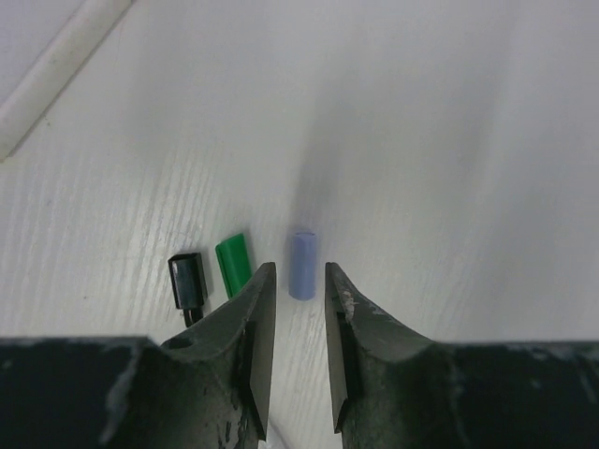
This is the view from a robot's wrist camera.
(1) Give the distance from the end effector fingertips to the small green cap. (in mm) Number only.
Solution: 33
